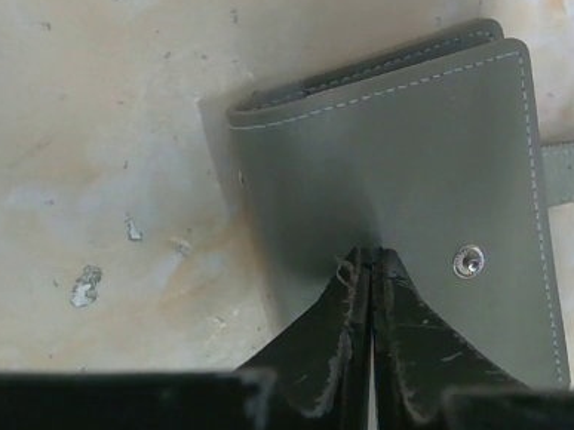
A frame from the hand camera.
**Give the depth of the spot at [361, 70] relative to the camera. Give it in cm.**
~15.5cm

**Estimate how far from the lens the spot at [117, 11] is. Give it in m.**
~0.131m

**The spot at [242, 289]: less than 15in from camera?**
yep

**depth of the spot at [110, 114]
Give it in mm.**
~135mm

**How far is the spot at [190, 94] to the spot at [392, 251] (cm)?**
~5.6cm

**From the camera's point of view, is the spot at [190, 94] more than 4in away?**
yep

